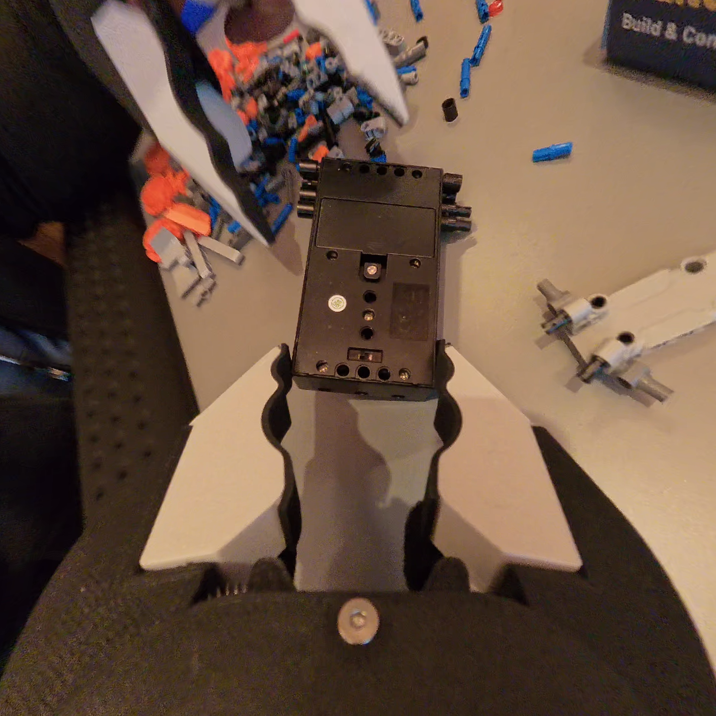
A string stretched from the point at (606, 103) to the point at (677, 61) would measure 2.5 cm.
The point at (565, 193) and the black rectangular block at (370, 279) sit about 9.8 cm from each other.
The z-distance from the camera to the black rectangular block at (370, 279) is 14.8 cm.
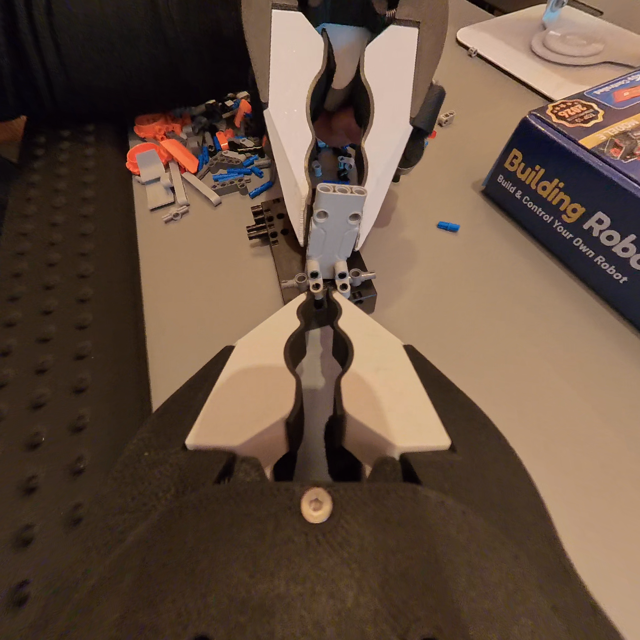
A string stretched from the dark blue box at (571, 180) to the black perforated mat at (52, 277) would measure 35.0 cm.
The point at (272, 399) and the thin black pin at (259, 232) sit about 14.9 cm from each other.
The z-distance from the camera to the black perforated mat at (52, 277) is 19.3 cm.
